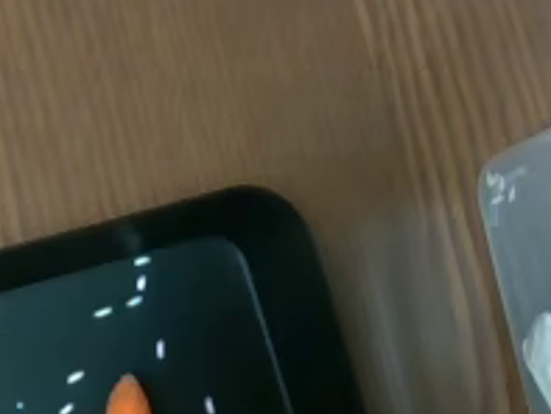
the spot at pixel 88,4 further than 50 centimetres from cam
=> No
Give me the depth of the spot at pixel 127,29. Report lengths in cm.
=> 36.3 centimetres from the camera.
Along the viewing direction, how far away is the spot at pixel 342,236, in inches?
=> Roughly 15.1 inches.
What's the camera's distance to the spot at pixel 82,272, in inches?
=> Looks like 13.1 inches.
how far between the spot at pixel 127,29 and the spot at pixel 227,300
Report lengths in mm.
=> 114 millimetres
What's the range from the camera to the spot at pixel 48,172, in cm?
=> The camera is 33.7 centimetres from the spot at pixel 48,172.
